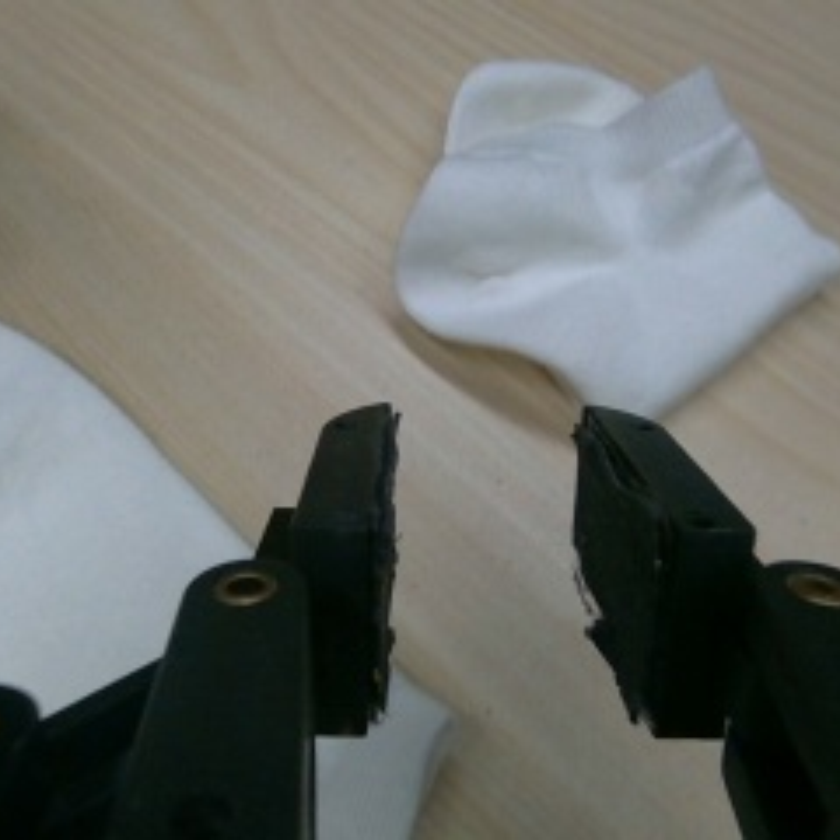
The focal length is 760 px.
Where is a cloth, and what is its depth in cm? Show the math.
Location: (607, 253)
Endpoints: (469, 75), (703, 380)
Size in pixels = sqrt((703 - 469)**2 + (380 - 75)**2) = 384 px
Physical size ~ 9.6 cm
Depth = focal length * physical size / size in pixels = 760 * 9.6 / 384 = 19.0 cm
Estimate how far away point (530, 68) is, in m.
0.198
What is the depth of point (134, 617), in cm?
14.5
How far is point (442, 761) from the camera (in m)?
0.140
